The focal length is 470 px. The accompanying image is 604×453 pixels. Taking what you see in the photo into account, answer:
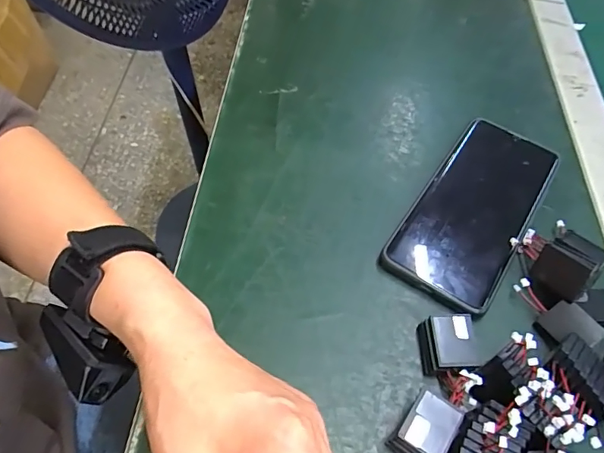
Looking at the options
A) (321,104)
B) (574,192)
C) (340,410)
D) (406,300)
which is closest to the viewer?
(340,410)

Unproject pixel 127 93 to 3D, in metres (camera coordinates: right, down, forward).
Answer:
(-0.496, -0.381, 1.351)

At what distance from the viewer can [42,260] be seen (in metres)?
0.29

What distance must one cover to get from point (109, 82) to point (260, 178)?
3.957 ft

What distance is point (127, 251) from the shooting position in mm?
269

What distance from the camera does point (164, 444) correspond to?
0.672 feet

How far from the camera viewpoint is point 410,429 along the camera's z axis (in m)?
0.24

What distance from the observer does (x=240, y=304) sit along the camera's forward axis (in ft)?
0.98

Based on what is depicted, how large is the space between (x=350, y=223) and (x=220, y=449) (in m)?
0.18

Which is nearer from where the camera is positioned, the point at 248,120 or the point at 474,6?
the point at 248,120

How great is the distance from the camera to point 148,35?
623 mm

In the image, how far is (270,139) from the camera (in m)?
0.38

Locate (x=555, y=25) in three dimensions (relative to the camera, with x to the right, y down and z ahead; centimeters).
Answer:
(26.4, -20.9, 47.2)

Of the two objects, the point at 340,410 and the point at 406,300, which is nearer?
the point at 340,410

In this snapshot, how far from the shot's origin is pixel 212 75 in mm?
1377

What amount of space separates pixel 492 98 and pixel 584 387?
26.1cm

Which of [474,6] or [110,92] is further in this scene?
[110,92]

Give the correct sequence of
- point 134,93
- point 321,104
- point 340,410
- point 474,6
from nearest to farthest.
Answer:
point 340,410 → point 321,104 → point 474,6 → point 134,93

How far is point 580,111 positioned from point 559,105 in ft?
0.06

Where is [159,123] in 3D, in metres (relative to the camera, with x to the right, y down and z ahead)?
(-0.391, -0.284, 1.301)

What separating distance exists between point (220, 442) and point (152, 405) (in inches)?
1.44

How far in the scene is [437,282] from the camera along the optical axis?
301 millimetres

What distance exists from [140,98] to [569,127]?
3.943 ft
